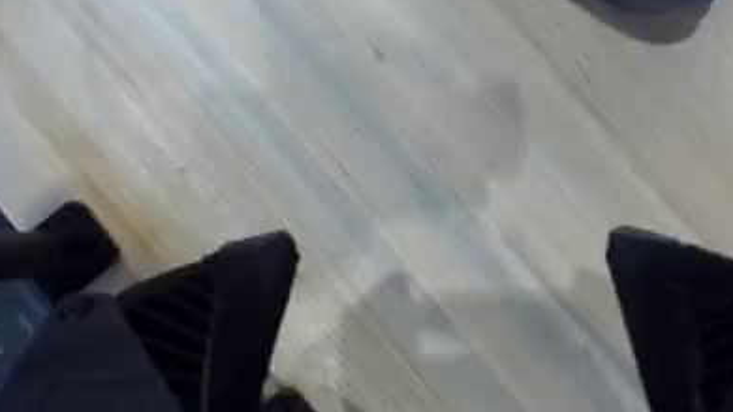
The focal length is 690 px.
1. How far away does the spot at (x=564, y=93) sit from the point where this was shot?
I'd estimate 40.9 centimeters.
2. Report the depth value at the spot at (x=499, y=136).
It's 41.3 centimeters away.
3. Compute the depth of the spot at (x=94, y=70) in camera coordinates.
The depth is 44.5 centimeters.
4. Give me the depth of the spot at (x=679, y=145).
About 40.0 centimeters from the camera.
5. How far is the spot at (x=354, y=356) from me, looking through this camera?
I'd say 42.0 centimeters.
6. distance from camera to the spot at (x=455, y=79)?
41.8 centimeters from the camera.
